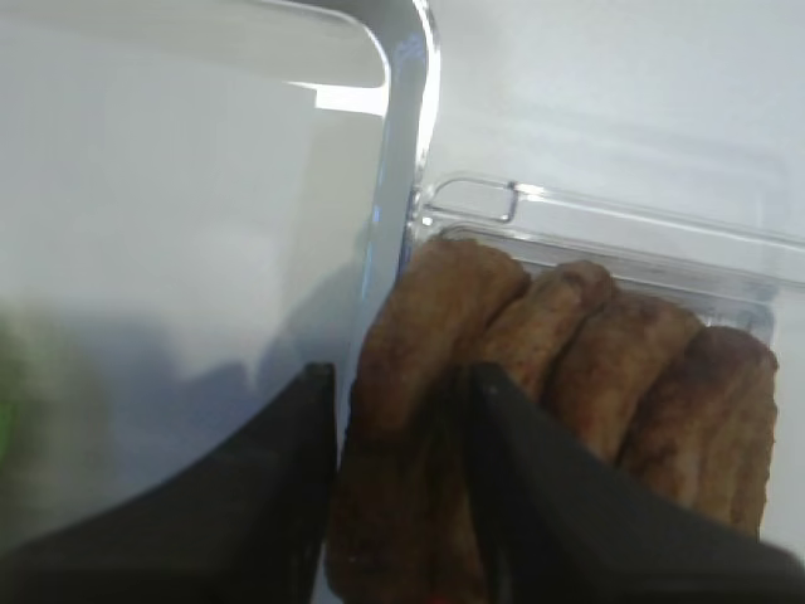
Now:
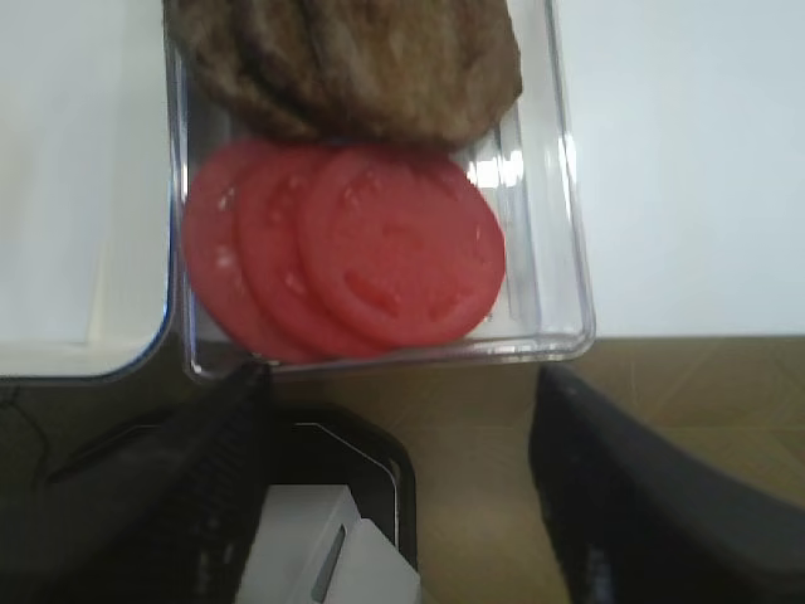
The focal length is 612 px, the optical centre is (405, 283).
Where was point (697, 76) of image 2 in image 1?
out of view
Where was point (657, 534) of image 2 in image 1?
on the gripper
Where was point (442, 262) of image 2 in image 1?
out of view
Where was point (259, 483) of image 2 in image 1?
on the gripper
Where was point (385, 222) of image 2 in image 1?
out of view
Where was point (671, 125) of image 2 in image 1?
out of view
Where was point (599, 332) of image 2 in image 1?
out of view
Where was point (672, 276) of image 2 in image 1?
out of view
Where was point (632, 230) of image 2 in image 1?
out of view
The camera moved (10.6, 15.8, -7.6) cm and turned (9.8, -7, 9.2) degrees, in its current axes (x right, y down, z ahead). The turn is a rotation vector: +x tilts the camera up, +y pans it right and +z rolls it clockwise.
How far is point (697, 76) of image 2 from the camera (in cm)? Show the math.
Match in image 1: out of view, so can't triangulate
Depth: about 25.9 cm
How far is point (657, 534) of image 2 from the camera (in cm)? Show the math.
Match in image 1: it moves with the camera, so can't triangulate
Depth: about 6.8 cm
